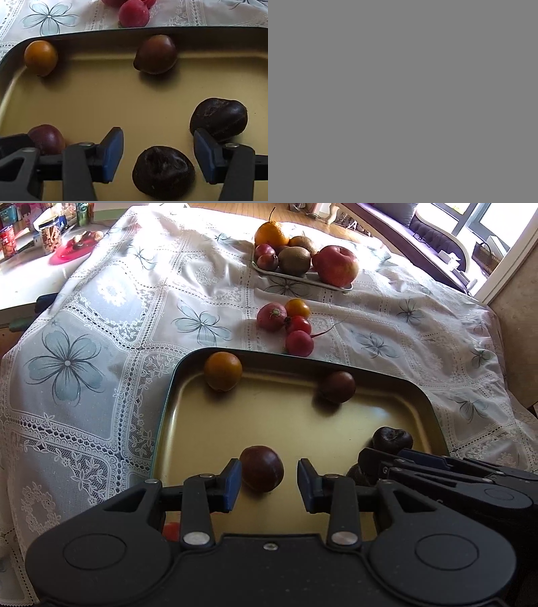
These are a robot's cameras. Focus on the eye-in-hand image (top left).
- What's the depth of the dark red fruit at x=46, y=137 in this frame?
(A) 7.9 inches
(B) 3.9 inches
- A
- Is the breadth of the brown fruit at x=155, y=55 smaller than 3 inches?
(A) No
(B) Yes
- B
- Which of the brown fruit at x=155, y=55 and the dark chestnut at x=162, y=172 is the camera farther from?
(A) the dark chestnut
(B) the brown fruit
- B
